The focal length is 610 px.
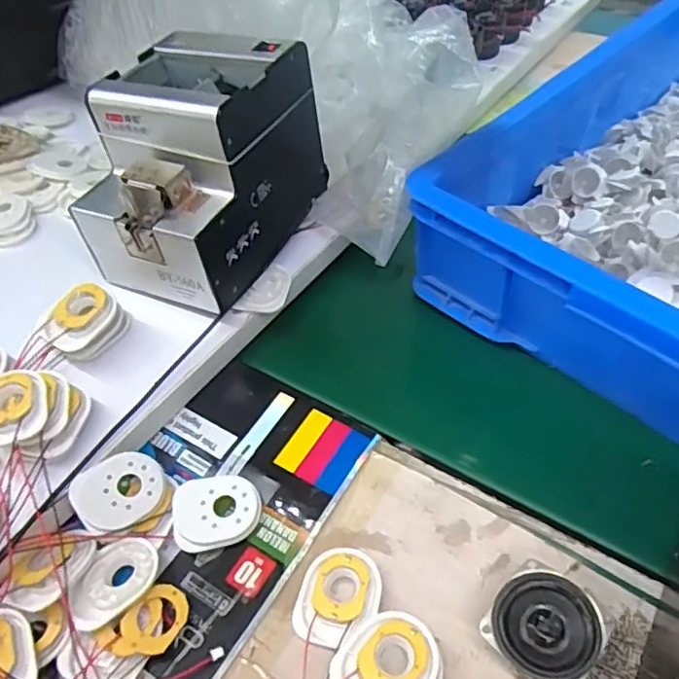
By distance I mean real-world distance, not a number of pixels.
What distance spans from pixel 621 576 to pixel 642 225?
0.31 metres

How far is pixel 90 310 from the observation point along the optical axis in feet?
1.49

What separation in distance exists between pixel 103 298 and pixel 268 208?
14.6 cm

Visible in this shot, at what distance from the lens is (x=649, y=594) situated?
36.0cm

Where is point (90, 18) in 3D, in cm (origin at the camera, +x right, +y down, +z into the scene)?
(-27.1, -35.0, 66.2)

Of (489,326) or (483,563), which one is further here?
(489,326)

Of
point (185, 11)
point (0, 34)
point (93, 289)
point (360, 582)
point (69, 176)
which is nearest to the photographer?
point (360, 582)

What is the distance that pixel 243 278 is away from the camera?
49.2cm

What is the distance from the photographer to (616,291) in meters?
0.39

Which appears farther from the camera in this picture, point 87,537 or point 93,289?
point 93,289

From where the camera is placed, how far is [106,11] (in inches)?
24.59

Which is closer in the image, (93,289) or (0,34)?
(93,289)

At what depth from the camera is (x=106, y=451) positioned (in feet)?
1.36

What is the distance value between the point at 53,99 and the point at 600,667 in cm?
79.3

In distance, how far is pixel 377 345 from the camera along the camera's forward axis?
64.3cm

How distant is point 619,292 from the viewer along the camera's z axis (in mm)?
389

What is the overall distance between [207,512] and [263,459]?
0.06m

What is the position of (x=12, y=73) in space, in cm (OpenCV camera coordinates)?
(-38.9, -31.6, 72.1)

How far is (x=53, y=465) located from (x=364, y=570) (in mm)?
212

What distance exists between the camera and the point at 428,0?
0.80m

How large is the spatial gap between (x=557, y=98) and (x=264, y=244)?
0.30 meters

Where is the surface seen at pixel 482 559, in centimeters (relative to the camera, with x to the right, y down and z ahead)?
(9.0, 13.8, 38.0)

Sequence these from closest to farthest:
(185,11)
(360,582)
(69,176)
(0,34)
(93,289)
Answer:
(360,582) < (93,289) < (185,11) < (69,176) < (0,34)
